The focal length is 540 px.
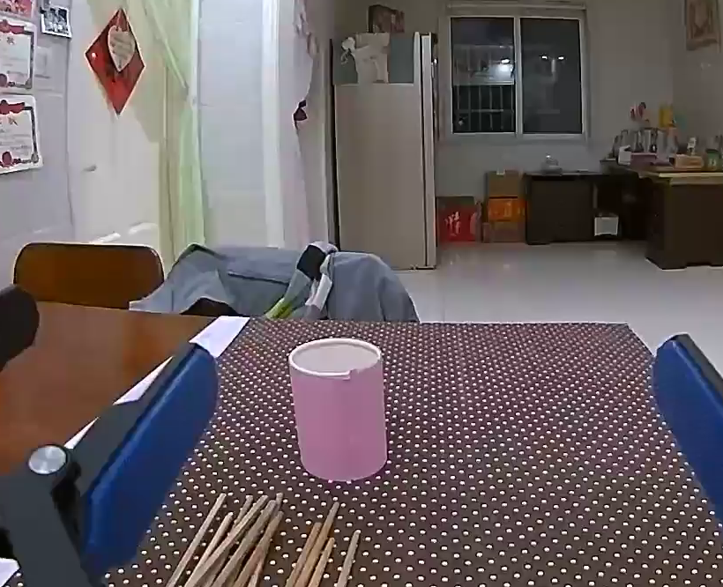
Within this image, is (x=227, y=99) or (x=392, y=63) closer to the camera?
(x=227, y=99)

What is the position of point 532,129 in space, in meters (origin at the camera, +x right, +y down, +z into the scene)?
(1.592, -1.520, 4.751)

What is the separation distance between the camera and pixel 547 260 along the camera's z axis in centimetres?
401.6

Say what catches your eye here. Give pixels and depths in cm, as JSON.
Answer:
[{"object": "pink cup", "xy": [337, 409], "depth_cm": 44.7}, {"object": "dotted tablecloth", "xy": [521, 525], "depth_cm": 38.9}]

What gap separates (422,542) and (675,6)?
537.8 centimetres

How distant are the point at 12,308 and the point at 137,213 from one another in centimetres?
221.4

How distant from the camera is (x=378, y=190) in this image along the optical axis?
3912 mm

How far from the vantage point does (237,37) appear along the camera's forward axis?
2295 mm

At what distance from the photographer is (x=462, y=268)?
3974mm

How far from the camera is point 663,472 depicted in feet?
1.363

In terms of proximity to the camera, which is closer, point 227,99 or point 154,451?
point 154,451

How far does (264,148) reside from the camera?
7.952ft

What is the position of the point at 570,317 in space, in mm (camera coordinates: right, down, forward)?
(1137, 159, 2846)

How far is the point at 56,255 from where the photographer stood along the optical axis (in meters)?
1.124

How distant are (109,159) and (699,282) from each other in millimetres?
3454

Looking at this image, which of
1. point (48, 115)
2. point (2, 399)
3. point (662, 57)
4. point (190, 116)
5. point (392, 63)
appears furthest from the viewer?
point (662, 57)

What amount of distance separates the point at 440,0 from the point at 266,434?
16.278 feet

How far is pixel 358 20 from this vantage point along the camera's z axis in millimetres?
4152
